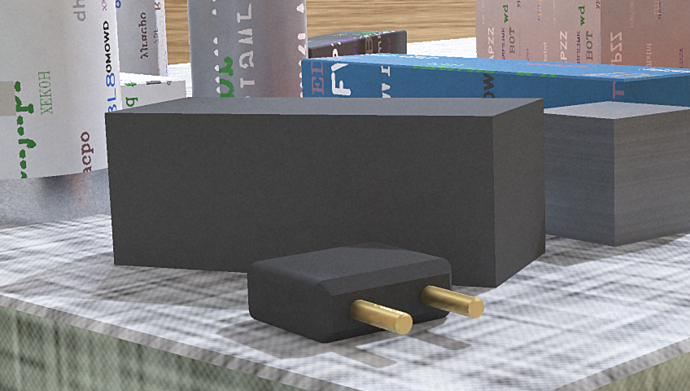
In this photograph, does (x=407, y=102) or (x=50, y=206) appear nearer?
(x=407, y=102)

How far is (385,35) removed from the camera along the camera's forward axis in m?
0.873

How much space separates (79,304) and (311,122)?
73mm

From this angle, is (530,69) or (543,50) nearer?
(530,69)

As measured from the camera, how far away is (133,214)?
0.377 metres

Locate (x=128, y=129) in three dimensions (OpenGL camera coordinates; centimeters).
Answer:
(-5.8, 1.8, -37.4)

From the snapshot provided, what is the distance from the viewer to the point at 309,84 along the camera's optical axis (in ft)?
1.916

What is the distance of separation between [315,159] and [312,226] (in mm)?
18

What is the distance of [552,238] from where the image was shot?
397 mm

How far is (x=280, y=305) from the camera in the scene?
30.1 cm

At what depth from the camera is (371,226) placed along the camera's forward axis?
349 mm

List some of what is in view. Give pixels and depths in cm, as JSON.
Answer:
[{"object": "plug", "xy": [354, 292], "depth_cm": 29.2}, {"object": "block", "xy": [329, 181], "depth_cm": 35.2}]

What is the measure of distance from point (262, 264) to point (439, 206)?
0.053m

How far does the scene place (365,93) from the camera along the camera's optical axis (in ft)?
1.799

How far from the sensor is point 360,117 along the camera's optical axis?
0.345 meters

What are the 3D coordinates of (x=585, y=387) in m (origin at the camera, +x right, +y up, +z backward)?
(0.045, -0.036, -0.261)

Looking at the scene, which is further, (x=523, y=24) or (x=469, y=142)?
(x=523, y=24)

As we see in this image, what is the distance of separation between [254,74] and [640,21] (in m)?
0.192
